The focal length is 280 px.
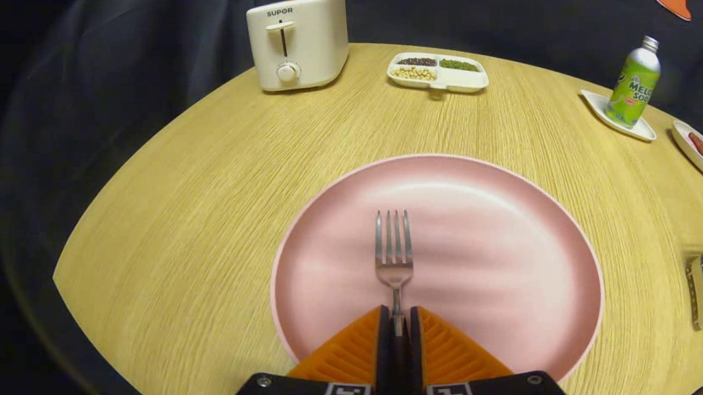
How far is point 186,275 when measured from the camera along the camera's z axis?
0.637 feet

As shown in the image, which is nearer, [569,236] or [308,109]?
[569,236]

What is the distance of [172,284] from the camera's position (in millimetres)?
188

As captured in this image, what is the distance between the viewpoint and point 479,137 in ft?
0.913

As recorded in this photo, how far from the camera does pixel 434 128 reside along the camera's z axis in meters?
0.295

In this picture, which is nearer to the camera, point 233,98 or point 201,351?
point 201,351

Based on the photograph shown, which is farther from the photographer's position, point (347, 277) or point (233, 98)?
point (233, 98)

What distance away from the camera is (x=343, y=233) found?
194mm

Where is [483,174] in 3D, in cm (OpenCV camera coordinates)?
(10.5, -2.2, 20.6)

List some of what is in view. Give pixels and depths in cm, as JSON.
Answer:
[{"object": "pink plate", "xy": [530, 254], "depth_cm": 16.4}]

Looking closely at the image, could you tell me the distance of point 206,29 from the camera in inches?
24.08

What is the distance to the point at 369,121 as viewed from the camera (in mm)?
315

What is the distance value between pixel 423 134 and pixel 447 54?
1.255ft

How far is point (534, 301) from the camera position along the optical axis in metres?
0.140

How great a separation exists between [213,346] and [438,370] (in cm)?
15.5

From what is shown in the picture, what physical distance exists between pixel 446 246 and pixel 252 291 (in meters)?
0.142

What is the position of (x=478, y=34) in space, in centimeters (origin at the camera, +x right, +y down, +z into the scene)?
(29.3, -47.4, 53.0)

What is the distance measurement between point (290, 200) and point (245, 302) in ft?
0.340
